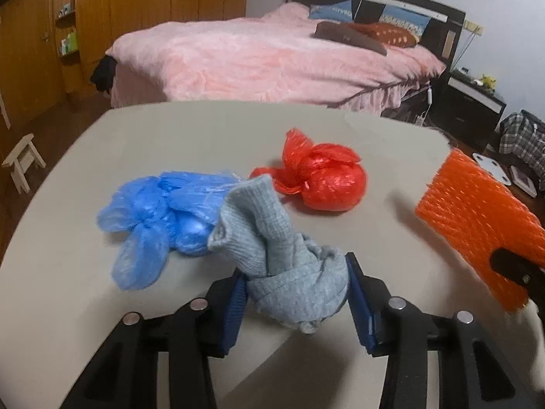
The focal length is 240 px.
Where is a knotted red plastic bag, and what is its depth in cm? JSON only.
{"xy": [330, 179], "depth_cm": 17.0}
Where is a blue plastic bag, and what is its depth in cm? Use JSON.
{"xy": [169, 210], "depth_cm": 13.4}
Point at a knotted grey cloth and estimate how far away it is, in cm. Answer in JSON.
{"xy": [298, 284], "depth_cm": 9.1}
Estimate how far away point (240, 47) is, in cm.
48.6
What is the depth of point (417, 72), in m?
1.010
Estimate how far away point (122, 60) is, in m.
0.658
